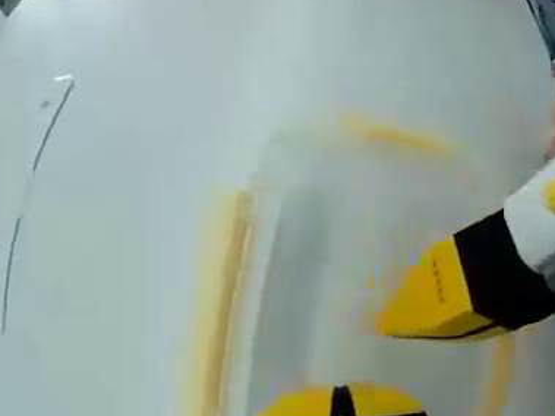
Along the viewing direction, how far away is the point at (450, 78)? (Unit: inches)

9.8

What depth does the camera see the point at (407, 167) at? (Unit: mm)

226

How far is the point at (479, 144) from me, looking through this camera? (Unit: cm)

22.7

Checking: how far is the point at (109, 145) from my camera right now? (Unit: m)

0.263

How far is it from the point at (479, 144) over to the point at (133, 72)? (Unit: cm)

35.2

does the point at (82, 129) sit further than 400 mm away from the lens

nope

